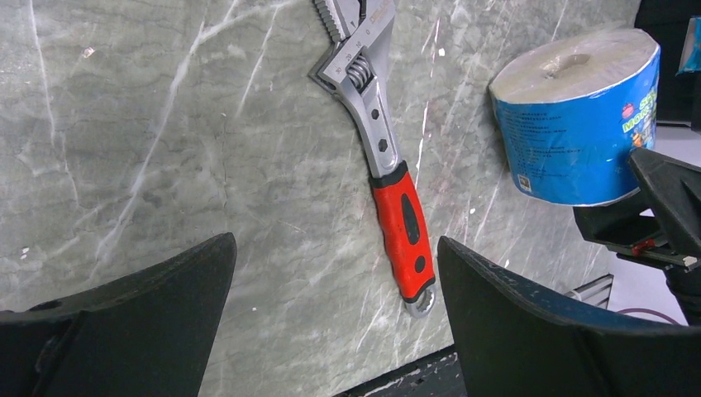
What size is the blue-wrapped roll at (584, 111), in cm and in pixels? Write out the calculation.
Real size: about 13.7 cm
Endpoints: (567, 39), (606, 202)
Apparent size = sqrt((606 - 567)^2 + (202 - 39)^2) = 168 px
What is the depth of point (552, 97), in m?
0.255
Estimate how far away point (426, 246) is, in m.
0.269
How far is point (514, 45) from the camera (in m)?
0.323
